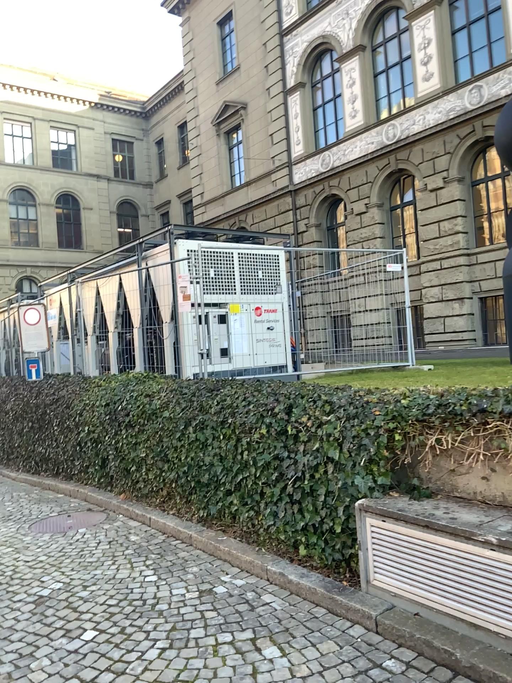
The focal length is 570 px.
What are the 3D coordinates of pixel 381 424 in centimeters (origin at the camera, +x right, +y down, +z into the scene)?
(78, 55, 348)

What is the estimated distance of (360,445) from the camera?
3.55m

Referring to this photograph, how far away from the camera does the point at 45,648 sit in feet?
10.2

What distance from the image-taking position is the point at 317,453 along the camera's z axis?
12.5 ft

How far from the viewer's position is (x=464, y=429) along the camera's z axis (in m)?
3.14

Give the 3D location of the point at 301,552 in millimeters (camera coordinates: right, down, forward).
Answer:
(311, 1460, 3787)

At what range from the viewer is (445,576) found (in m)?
2.87

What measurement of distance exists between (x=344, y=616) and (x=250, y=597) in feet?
2.04

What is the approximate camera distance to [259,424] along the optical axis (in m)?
4.39

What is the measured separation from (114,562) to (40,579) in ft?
1.69

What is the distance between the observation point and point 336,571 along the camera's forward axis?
3.56 meters

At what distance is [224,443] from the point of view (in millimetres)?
4699

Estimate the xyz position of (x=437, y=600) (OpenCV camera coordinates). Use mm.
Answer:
(941, 1372, 2918)

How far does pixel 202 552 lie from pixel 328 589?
1.17 meters

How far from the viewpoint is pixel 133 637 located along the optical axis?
10.3ft
